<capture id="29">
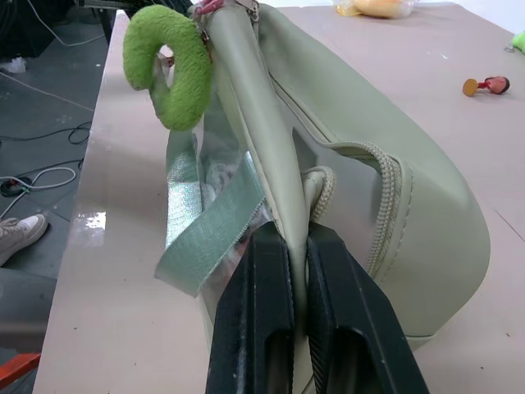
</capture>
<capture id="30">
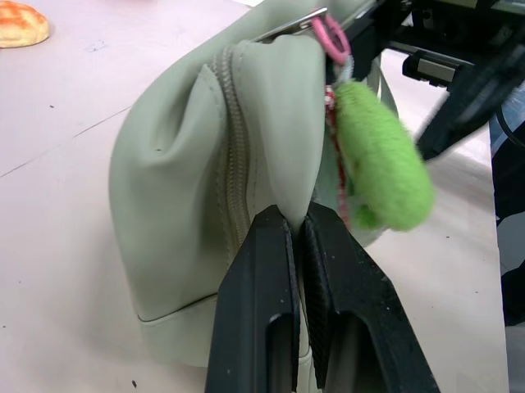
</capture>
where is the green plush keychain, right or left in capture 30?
right
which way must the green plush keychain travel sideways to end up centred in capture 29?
right
